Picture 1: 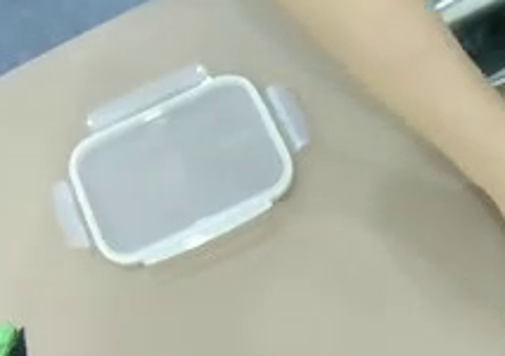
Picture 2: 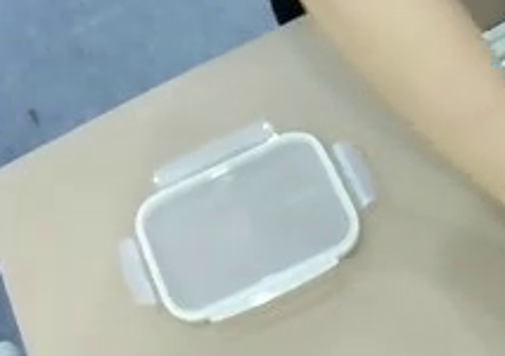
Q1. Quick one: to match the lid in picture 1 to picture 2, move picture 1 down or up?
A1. down

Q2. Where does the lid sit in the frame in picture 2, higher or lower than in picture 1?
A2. lower

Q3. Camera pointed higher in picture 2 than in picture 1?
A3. yes

